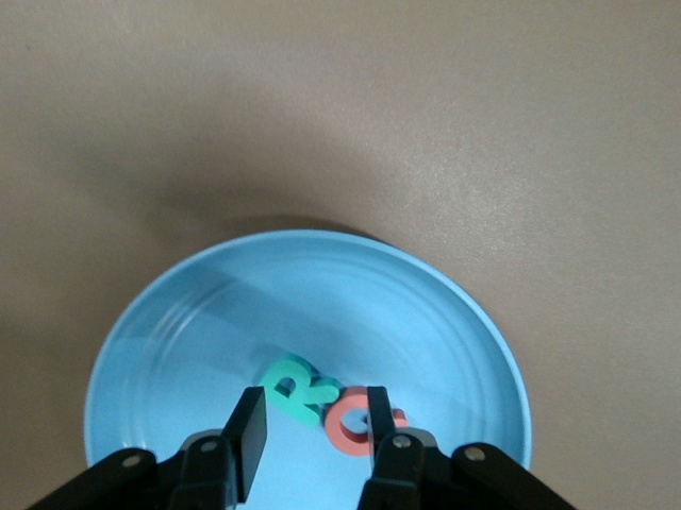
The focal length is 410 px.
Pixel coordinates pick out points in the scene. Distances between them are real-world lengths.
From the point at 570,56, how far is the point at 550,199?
0.06 m

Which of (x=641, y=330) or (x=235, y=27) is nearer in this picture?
(x=235, y=27)

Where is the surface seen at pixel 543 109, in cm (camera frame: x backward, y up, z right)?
(-17.7, 6.4, 8.7)

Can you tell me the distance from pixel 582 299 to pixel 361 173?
4.68 inches

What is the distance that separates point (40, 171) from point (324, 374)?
158 millimetres

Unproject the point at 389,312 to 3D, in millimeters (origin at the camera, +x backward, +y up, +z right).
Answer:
(-186, -25, 21)

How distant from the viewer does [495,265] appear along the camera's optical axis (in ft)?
0.62

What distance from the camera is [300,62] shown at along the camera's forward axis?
175 millimetres

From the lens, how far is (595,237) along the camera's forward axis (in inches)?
7.34

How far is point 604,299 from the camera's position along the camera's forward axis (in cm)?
19.1

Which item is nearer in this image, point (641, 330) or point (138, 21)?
point (138, 21)

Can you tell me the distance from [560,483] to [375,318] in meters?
0.13

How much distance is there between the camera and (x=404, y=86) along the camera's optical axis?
0.578 ft

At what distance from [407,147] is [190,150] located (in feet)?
0.31

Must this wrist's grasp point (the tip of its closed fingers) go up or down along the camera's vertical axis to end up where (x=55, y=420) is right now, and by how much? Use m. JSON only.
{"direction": "down", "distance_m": 0.023}

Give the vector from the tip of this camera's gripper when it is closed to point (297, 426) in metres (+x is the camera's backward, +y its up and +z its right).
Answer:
(-0.035, -0.023, -0.011)

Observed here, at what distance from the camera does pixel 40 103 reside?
17.9cm

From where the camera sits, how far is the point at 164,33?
6.82 inches

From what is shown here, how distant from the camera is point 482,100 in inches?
6.96

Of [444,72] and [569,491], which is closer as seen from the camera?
[444,72]

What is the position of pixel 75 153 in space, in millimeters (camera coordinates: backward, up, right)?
(-182, 46, -120)

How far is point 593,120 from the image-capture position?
0.583 feet

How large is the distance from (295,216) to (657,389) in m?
0.19

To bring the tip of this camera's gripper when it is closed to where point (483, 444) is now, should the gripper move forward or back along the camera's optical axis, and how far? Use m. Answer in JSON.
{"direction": "back", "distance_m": 0.054}

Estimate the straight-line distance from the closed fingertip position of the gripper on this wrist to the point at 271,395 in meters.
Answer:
0.03
